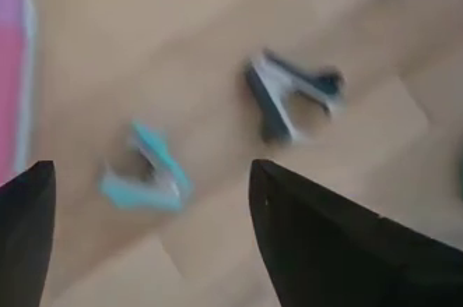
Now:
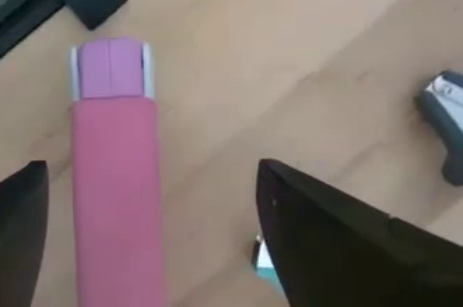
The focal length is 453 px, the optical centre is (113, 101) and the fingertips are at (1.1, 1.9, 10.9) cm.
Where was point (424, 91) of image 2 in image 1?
[250, 67]
